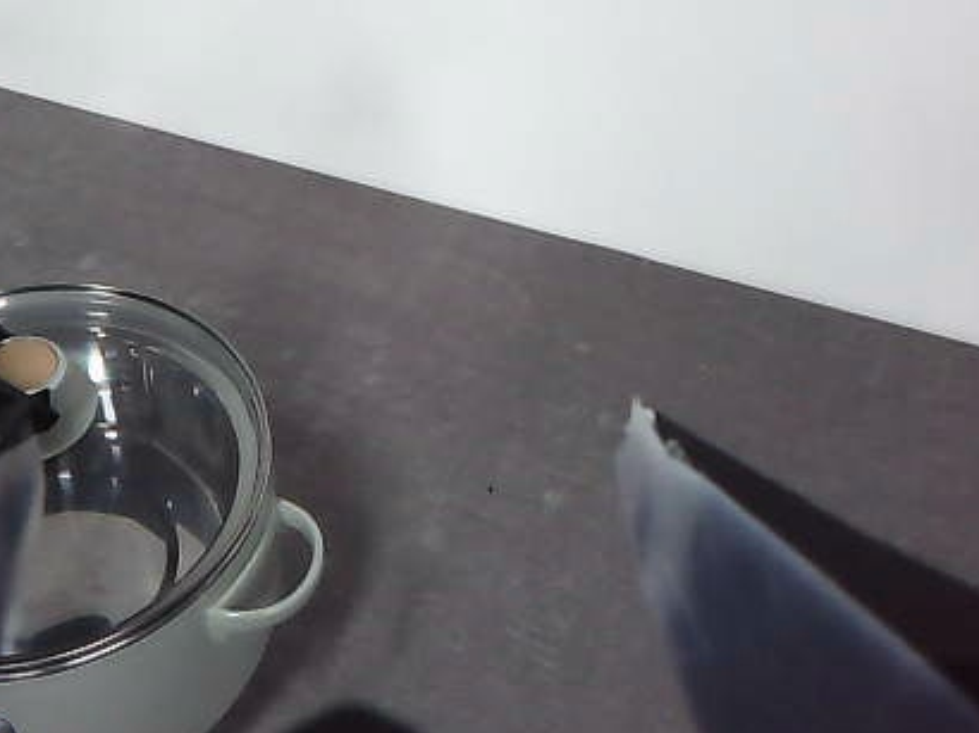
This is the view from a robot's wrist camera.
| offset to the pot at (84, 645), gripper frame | left: 10 centimeters / down: 26 centimeters / forward: 24 centimeters |
